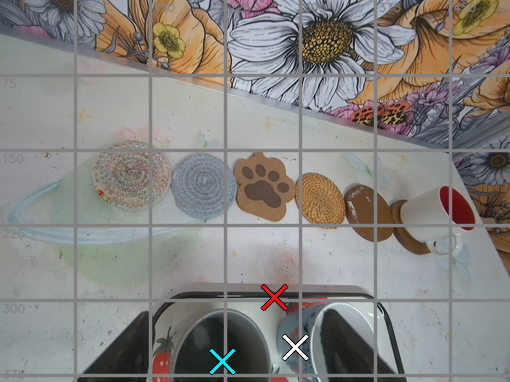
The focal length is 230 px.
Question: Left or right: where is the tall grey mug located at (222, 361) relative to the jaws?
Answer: left

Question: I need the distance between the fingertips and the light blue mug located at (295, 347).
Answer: ~177 mm

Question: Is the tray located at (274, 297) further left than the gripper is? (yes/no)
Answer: no

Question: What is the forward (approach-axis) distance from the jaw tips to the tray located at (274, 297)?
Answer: ~160 mm

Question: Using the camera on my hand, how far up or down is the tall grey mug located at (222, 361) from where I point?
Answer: down 198 mm

